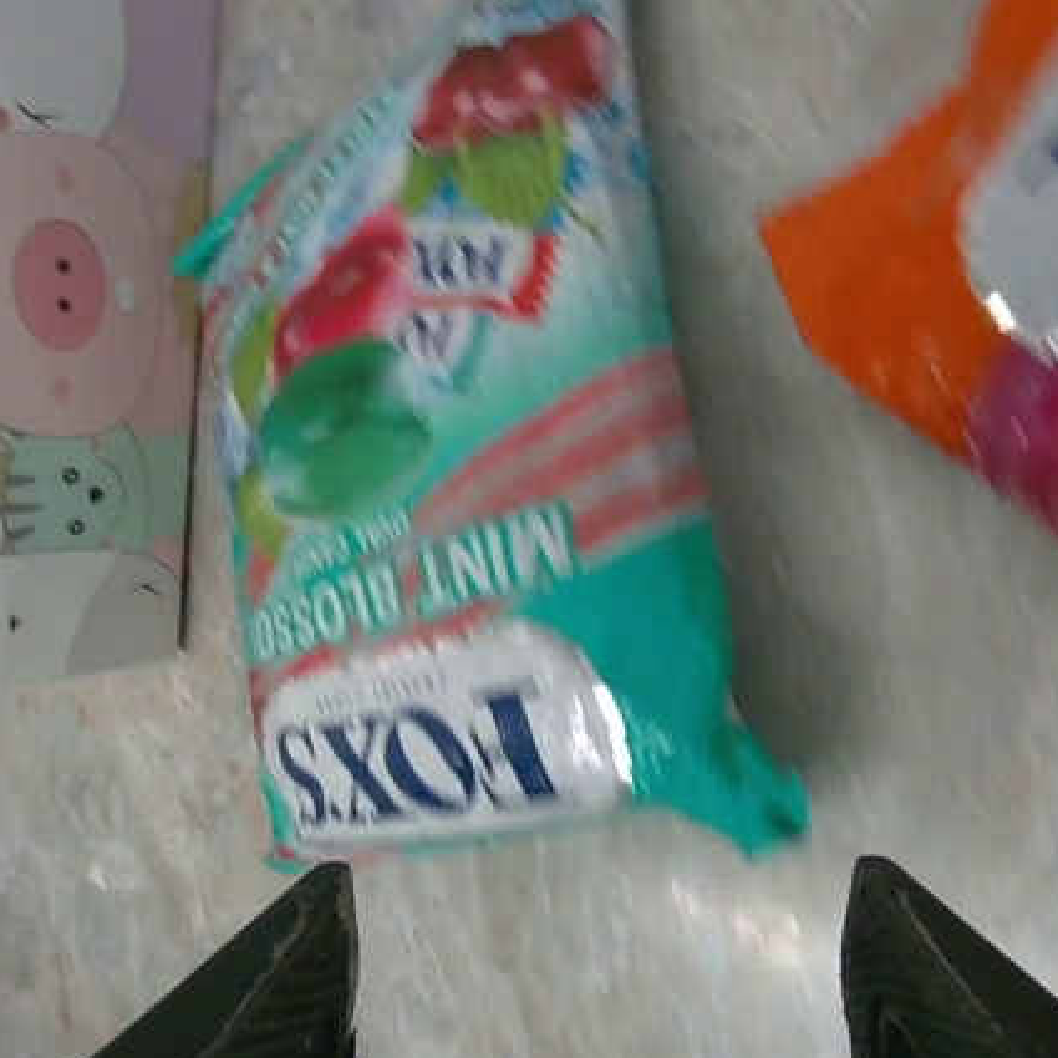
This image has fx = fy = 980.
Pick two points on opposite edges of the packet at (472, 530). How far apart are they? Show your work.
Actual size ~ 12.8 cm
Endpoints: (376, 94), (538, 825)
Apparent size = sqrt((538 - 376)**2 + (825 - 94)**2) = 749 px
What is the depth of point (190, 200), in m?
0.244
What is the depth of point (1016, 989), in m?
0.066
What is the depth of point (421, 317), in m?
0.156
